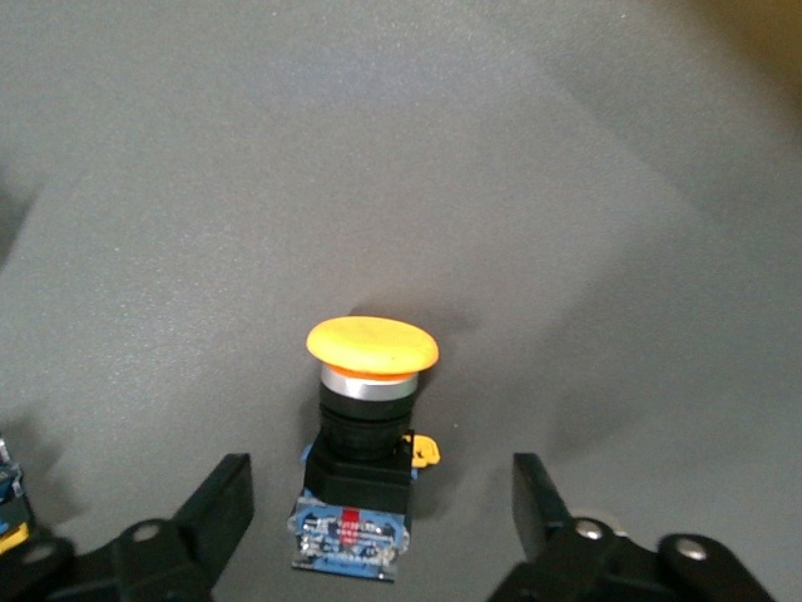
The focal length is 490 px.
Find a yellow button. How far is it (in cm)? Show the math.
Location: (355, 344)
Opposite edges: (307, 341), (437, 350)
Apparent span = sqrt((437 - 307)**2 + (350 - 341)**2) = 130 px
Real span ~ 3.8 cm
Distance = focal length * real span / apparent span = 490 * 3.8 / 130 = 14.3 cm
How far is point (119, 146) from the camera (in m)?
0.16
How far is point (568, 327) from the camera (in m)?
0.16
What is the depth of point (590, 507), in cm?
17.2
